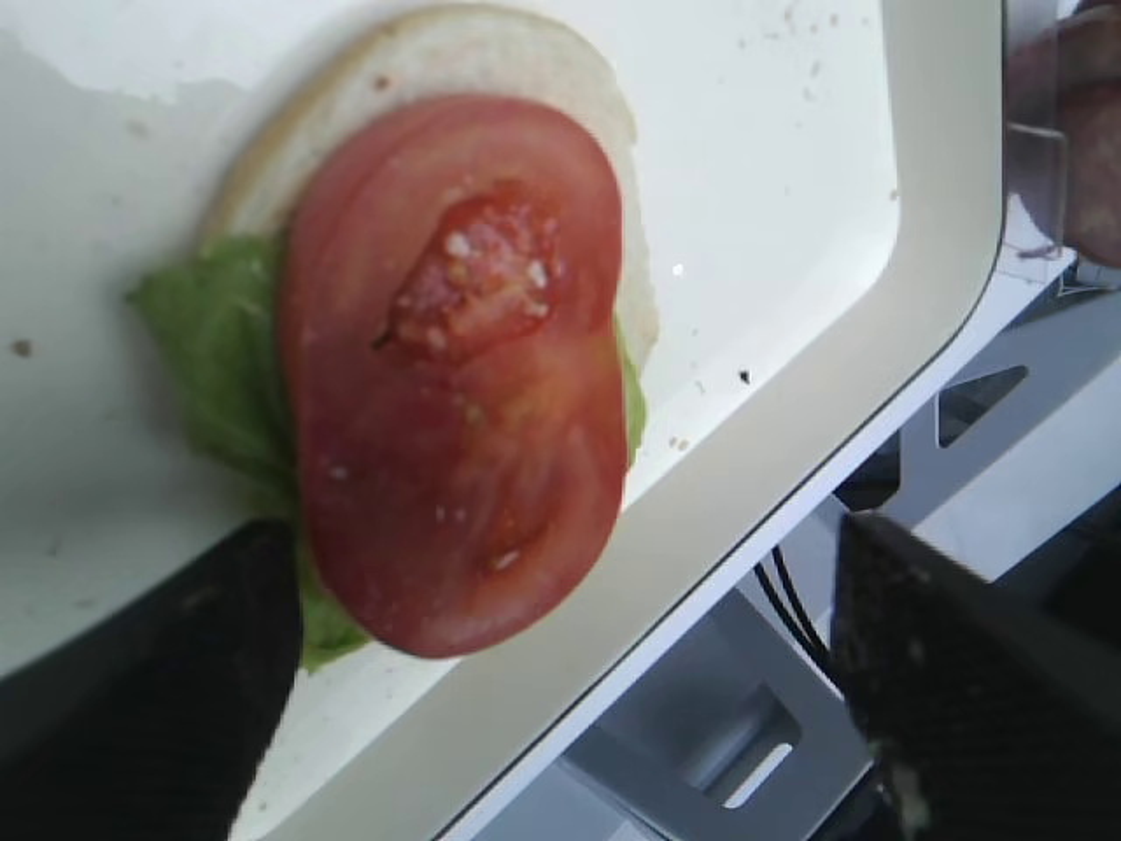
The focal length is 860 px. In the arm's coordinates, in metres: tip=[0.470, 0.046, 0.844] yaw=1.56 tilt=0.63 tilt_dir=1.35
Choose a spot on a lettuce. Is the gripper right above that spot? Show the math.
Lettuce: pixel (204, 307)
Where the gripper would land: (489, 505)
Error right in the picture ≈ -0.031 m
Error up in the picture ≈ 0.036 m
Picture right, in the arm's axes = (cos(yaw), sin(yaw)) = (cos(1.56), sin(1.56)) = (0.011, 1.000)
Picture up, in the arm's axes = (-sin(yaw), cos(yaw)) = (-1.000, 0.011)
Move = error right × picture right + error up × picture up = -0.031 × (0.011, 1.000) + 0.036 × (-1.000, 0.011) = (-0.036, -0.031) m
Target = tip + move = (0.470, 0.046) + (-0.036, -0.031) = (0.434, 0.015) m
Distance to move = √((-0.036)² + (-0.031)²) = 0.048 m
Lined up (within 0.02 m)? 0.048 ≥ 0.02, so no
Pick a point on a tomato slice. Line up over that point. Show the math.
Tomato slice: pixel (449, 351)
Where the gripper would land: (489, 505)
Error right in the picture ≈ -0.001 m
Error up in the picture ≈ 0.025 m
Picture right, in the arm's axes = (cos(yaw), sin(yaw)) = (cos(1.56), sin(1.56)) = (0.011, 1.000)
Picture up, in the arm's axes = (-sin(yaw), cos(yaw)) = (-1.000, 0.011)
Move = error right × picture right + error up × picture up = -0.001 × (0.011, 1.000) + 0.025 × (-1.000, 0.011) = (-0.025, -0.001) m
Target = tip + move = (0.470, 0.046) + (-0.025, -0.001) = (0.445, 0.045) m
Distance to move = √((-0.025)² + (-0.001)²) = 0.025 m
Lined up to begin with (within 0.02 m)? 0.025 ≥ 0.02, so no
